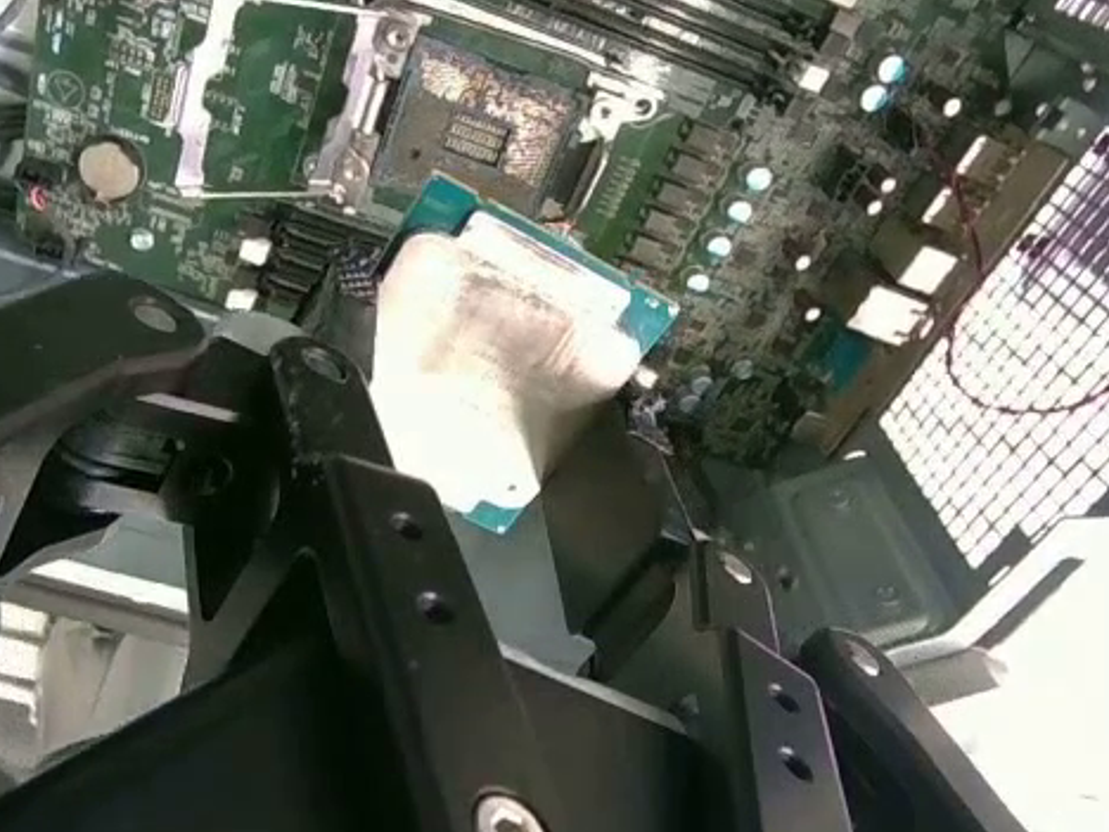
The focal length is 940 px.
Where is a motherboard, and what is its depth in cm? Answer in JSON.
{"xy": [723, 74], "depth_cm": 29.5}
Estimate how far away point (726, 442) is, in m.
0.38
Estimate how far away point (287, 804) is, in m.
0.06
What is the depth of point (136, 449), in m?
0.10
